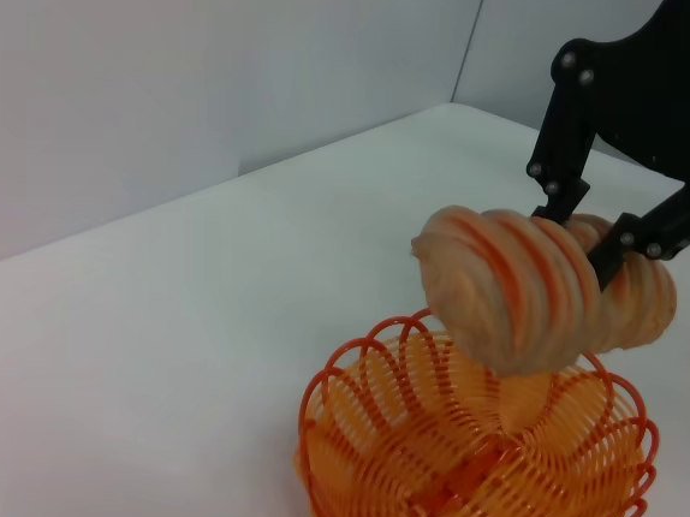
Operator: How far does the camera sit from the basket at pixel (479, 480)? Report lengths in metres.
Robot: Around 0.311 metres.
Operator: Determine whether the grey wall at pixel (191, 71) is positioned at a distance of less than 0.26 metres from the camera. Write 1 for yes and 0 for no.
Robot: 0
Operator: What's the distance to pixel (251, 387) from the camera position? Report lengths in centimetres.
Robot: Maybe 35.6 centimetres.
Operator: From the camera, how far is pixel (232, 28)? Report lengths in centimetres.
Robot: Around 47.3 centimetres.
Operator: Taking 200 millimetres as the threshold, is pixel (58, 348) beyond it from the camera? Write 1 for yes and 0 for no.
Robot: 1
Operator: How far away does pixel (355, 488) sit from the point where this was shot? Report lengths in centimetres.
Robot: Roughly 29.6 centimetres.
